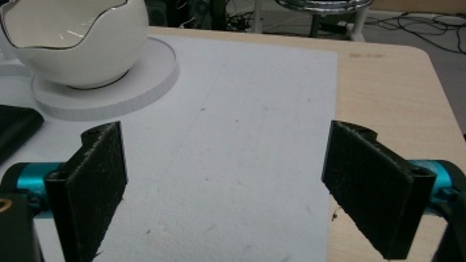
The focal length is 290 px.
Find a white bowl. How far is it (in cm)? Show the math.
Location: (80, 53)
Edge pixels: (9, 43), (143, 43)
Size in pixels = 143 − 9 = 134 px
Physical size ≈ 12.0 cm
Depth = focal length × physical size ÷ size in pixels = 290 × 12.0 ÷ 134 = 26.0 cm
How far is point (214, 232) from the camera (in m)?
0.19
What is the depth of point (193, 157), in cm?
23.6
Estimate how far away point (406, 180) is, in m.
0.07
